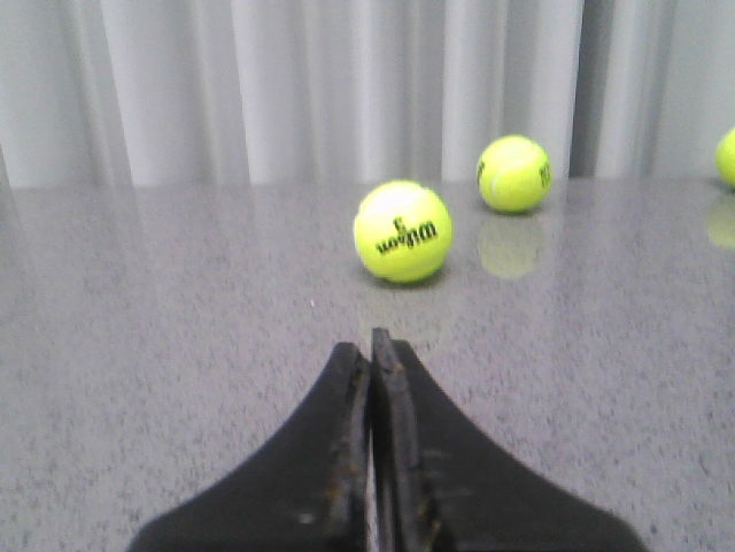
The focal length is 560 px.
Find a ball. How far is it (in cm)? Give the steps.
Position in the image: (402, 229)
Edge pixels: (403, 181), (403, 282)
Span in pixels = 282 − 181 = 101 px
Physical span ≈ 7.0 cm
Distance from the camera = focal length × physical span ÷ span in pixels = 560 × 7.0 ÷ 101 = 38.8 cm
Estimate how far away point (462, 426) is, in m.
0.084
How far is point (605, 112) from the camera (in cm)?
63.9
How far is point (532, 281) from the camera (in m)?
0.393
